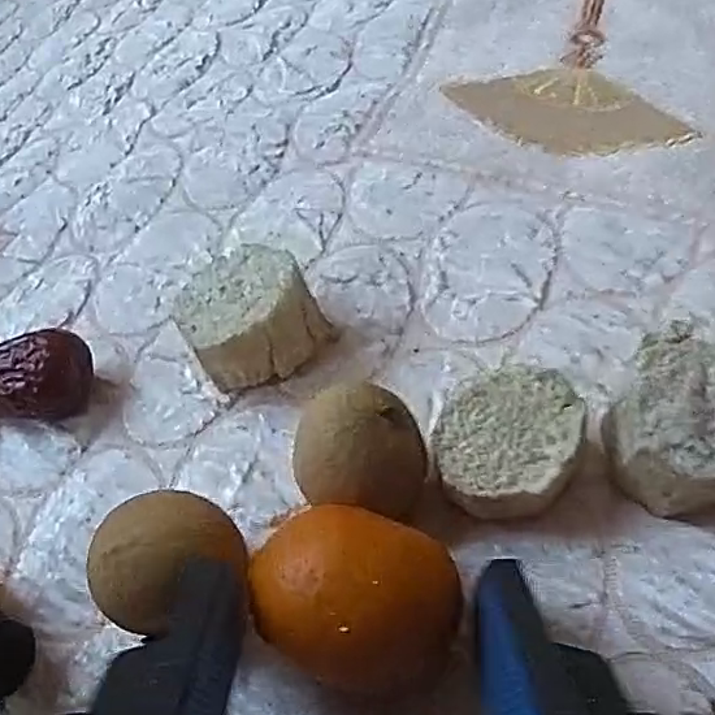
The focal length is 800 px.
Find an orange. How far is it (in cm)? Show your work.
Pixel: (352, 593)
Edge pixels: (254, 556), (450, 643)
Apparent size = sqrt((450 - 254)**2 + (643 - 556)**2) = 214 px
Physical size ~ 3.2 cm
Distance from the camera = focal length * physical size / apparent size = 800 * 3.2 / 214 = 12.0 cm
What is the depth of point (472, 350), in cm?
16.5
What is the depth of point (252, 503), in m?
0.153
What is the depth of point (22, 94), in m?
0.292
